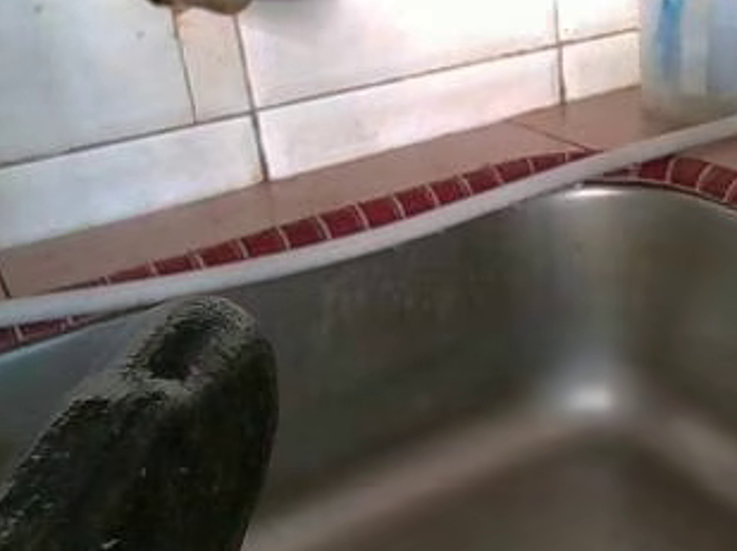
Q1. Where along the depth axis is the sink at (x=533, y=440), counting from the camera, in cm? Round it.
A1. Approx. 51 cm.

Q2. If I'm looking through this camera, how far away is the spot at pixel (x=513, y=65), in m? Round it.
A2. Approx. 0.55 m.

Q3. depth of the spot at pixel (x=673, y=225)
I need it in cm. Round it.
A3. Approx. 46 cm.

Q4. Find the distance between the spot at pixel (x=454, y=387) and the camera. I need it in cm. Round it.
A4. Approx. 49 cm.

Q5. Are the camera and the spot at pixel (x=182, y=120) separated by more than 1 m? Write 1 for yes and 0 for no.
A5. 0

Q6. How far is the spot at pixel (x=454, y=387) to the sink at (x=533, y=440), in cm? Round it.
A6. Approx. 6 cm.

